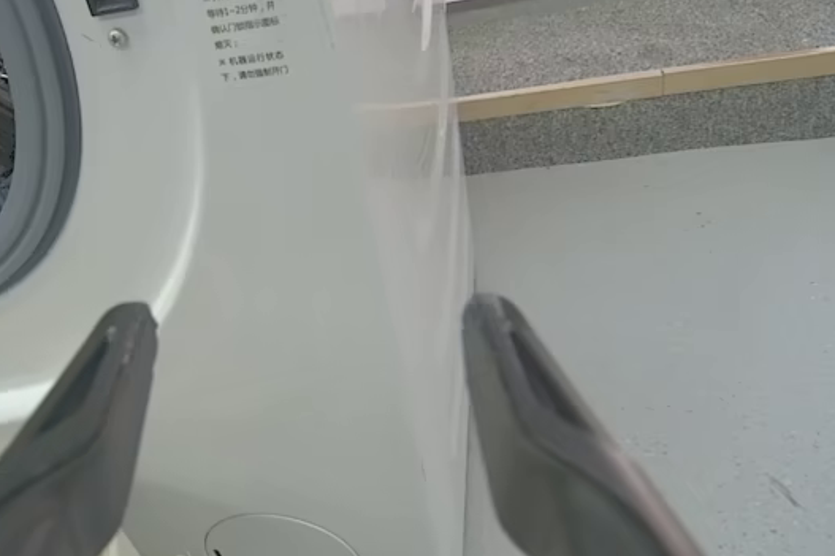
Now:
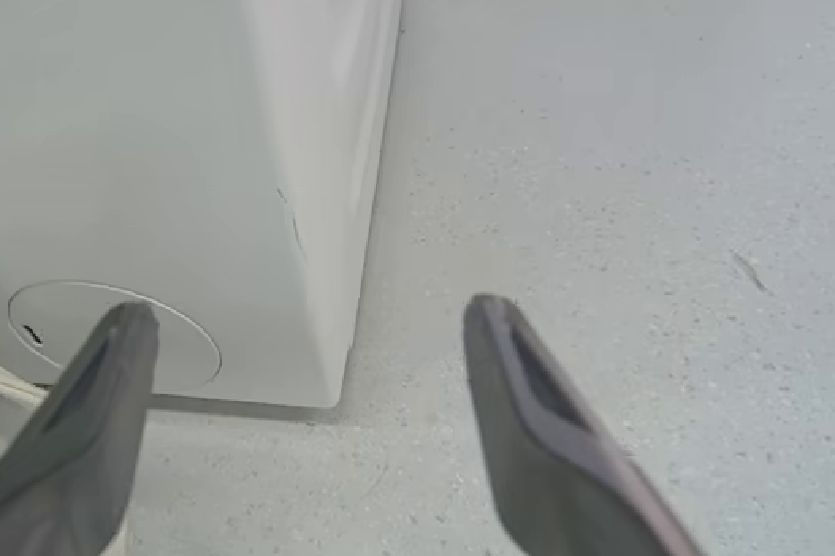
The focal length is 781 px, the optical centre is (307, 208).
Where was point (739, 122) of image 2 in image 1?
[762, 365]
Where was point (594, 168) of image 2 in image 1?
[646, 410]
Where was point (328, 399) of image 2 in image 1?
out of view
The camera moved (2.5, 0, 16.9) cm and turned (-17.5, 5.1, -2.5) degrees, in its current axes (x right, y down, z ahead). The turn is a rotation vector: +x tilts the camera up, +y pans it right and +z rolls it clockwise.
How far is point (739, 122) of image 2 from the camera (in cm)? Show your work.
In image 1: (762, 365)
Lens distortion: small
Without the rotation = (762, 365) rotated by (17.5, -5.1, 2.5) degrees = (665, 139)
Disparity in x = 665 - 739 = -74 px
Pixels from centre = 665 - 307 = 358 px
Depth = (focal length · move right - pixels from centre · move ahead) / disparity = (781 · 2.5 - 358 · 16.9) / (-74) = (1952.5 - 6050.2) / (-74) = -4097.7 / (-74) = 55.4 cm
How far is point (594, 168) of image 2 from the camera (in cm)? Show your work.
In image 1: (646, 410)
Lens distortion: small
Without the rotation = (646, 410) rotated by (17.5, -5.1, 2.5) degrees = (553, 177)
Disparity in x = 553 - 594 = -41 px
Pixels from centre = 553 - 307 = 246 px
Depth = (focal length · move right - pixels from centre · move ahead) / disparity = (781 · 2.5 - 246 · 16.9) / (-41) = (1952.5 - 4157.4) / (-41) = -2204.9 / (-41) = 53.8 cm
